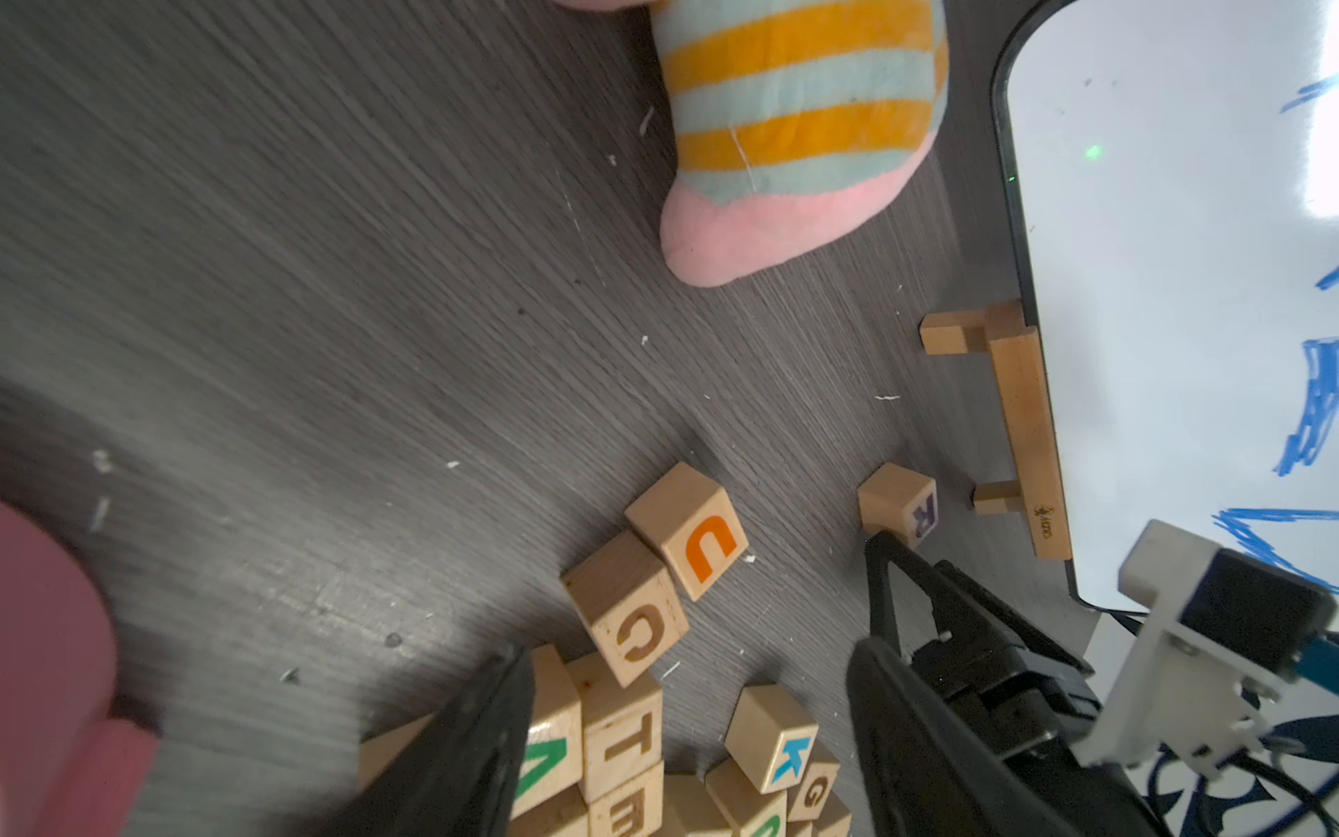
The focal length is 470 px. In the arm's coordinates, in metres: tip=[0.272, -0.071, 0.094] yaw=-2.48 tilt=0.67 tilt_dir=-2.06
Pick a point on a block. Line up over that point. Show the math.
Block: at (685, 518)
Going straight down, the gripper lands at: (543, 520)
Offset right in the image: about 0.040 m
Offset up in the image: about -0.001 m
Image right, in the arm's axes = (cos(yaw), sin(yaw)) = (cos(-2.48), sin(-2.48)) = (-0.789, -0.614)
Image up, in the arm's axes = (-sin(yaw), cos(yaw)) = (0.614, -0.789)
Move = offset right * image right + offset up * image up = 0.040 * (-0.789, -0.614) + (-0.001) * (0.614, -0.789) = (-0.032, -0.024) m
Target = tip + move = (0.272, -0.071) + (-0.032, -0.024) = (0.240, -0.095) m
Distance to move = sqrt((-0.032)^2 + (-0.024)^2) = 0.040 m
Lined up before moving (within 0.02 m)? 0.040 >= 0.02, so no
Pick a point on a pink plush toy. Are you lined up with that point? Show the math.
Pink plush toy: at (806, 88)
Going straight down, the gripper lands at: (543, 520)
Offset right in the image: about 0.043 m
Offset up in the image: about 0.111 m
Image right, in the arm's axes = (cos(yaw), sin(yaw)) = (cos(-2.48), sin(-2.48)) = (-0.789, -0.614)
Image up, in the arm's axes = (-sin(yaw), cos(yaw)) = (0.614, -0.789)
Move = offset right * image right + offset up * image up = 0.043 * (-0.789, -0.614) + 0.111 * (0.614, -0.789) = (0.034, -0.114) m
Target = tip + move = (0.272, -0.071) + (0.034, -0.114) = (0.306, -0.185) m
Distance to move = sqrt(0.034^2 + (-0.114)^2) = 0.119 m
Lined up (within 0.02 m)? 0.119 >= 0.02, so no
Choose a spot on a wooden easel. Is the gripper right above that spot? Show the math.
Wooden easel: at (955, 333)
Going straight down, the gripper lands at: (543, 520)
Offset right in the image: about 0.225 m
Offset up in the image: about 0.049 m
Image right, in the arm's axes = (cos(yaw), sin(yaw)) = (cos(-2.48), sin(-2.48)) = (-0.789, -0.614)
Image up, in the arm's axes = (-sin(yaw), cos(yaw)) = (0.614, -0.789)
Move = offset right * image right + offset up * image up = 0.225 * (-0.789, -0.614) + 0.049 * (0.614, -0.789) = (-0.147, -0.177) m
Target = tip + move = (0.272, -0.071) + (-0.147, -0.177) = (0.125, -0.248) m
Distance to move = sqrt((-0.147)^2 + (-0.177)^2) = 0.230 m
Lined up (within 0.02 m)? 0.230 >= 0.02, so no
